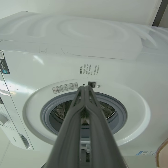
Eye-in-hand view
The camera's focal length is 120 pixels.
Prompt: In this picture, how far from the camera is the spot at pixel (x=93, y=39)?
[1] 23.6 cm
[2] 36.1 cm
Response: [2] 36.1 cm

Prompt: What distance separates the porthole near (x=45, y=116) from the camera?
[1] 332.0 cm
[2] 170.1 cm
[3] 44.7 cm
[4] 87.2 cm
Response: [3] 44.7 cm

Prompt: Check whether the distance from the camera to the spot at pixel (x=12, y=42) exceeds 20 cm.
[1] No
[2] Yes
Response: [2] Yes

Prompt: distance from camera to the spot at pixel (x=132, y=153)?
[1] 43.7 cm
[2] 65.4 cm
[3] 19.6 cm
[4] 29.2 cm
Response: [2] 65.4 cm

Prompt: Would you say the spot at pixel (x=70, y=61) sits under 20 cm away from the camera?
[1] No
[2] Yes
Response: [1] No

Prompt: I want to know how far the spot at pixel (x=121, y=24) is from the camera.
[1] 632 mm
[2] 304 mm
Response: [1] 632 mm

